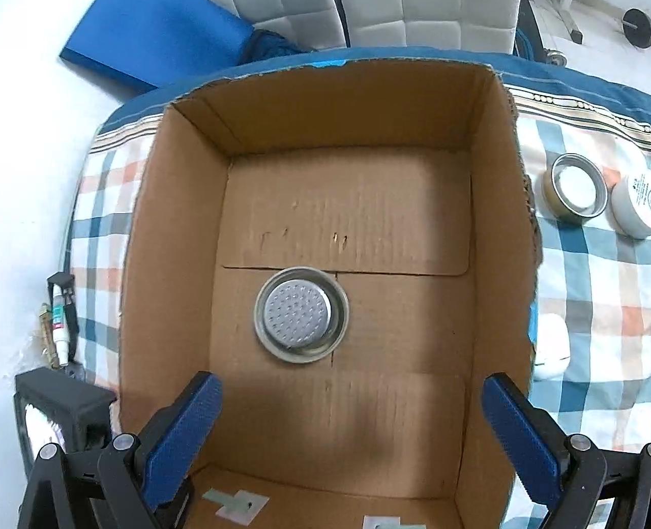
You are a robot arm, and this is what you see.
What's the distance to the spot at 383,91 from the camera position?
20.5 centimeters
I wonder if the spot at 389,91 is further away from the camera than the spot at 395,232. Answer yes or no.
no
Which object, the spot at 143,510 or the spot at 345,458, has more distance to the camera?
the spot at 345,458
What is the depth value of the spot at 99,348?
33.9 centimeters
Does the spot at 533,449 fall at a range of less than 4 centimeters from the camera? Answer yes or no.
no
How much is the distance from the spot at 395,232 to the spot at 345,458?
20.1 centimeters
How far is it from the spot at 389,91 over to the spot at 143,510?
25.6 centimeters
